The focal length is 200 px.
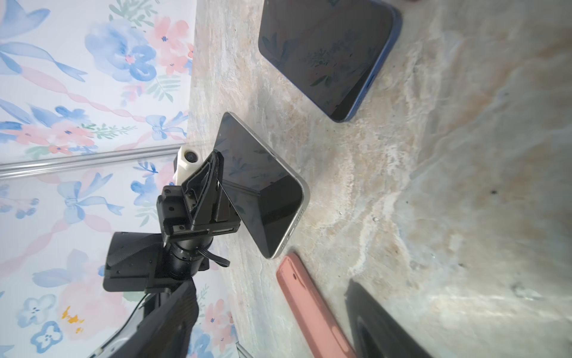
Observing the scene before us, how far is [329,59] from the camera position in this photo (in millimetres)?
154

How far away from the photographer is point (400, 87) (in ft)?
0.404

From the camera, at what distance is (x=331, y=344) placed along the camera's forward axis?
22.9 cm

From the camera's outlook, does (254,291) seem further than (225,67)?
Yes

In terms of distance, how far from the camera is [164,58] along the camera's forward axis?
1.681 feet

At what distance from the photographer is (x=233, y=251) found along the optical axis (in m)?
0.522

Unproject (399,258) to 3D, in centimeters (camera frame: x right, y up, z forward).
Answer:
(9.2, -5.3, 14.3)

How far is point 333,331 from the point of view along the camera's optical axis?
21.0 centimetres

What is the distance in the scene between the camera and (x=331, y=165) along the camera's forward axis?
0.598ft

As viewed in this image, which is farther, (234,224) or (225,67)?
(225,67)

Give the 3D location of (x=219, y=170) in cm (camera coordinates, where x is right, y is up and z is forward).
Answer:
(-6.2, 1.0, 23.9)

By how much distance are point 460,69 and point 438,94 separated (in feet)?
0.040

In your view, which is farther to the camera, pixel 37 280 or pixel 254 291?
pixel 37 280

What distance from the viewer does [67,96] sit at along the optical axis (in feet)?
1.670

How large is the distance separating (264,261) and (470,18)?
0.348m

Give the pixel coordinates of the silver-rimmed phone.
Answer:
(271,202)

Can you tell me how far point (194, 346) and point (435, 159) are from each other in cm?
80.6

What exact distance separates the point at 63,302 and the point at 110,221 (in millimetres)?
231
